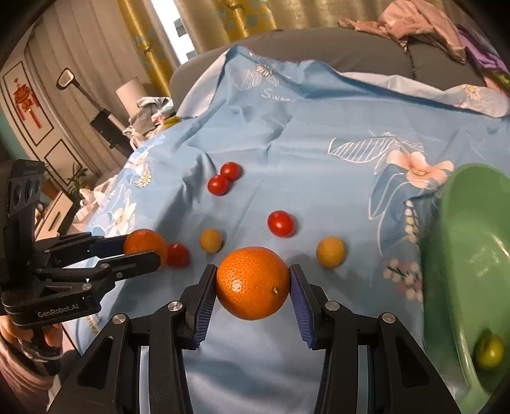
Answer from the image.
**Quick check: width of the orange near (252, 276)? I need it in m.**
0.040 m.

